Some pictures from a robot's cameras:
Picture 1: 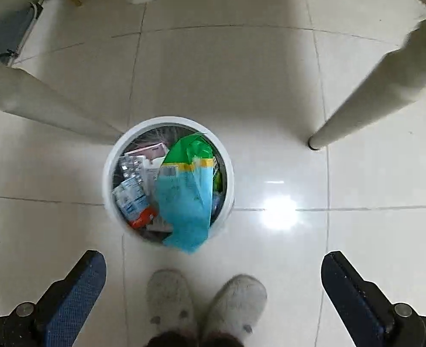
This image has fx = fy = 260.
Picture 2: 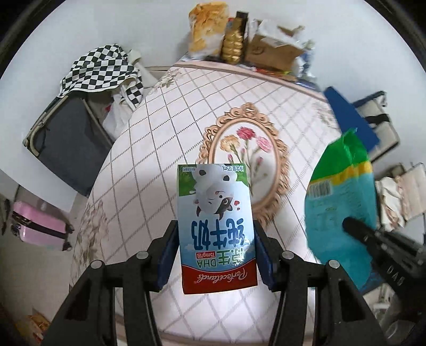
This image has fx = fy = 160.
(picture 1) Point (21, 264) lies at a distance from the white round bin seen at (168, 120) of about 589mm.
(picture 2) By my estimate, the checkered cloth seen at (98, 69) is 589mm from the camera.
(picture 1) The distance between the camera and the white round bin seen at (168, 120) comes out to 468mm.
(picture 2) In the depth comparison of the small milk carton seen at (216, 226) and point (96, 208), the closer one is the small milk carton seen at (216, 226).
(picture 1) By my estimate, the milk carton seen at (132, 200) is 491mm from the camera.
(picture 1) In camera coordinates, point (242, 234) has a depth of 534mm.
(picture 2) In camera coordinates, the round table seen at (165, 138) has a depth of 415mm.
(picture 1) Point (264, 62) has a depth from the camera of 558mm.
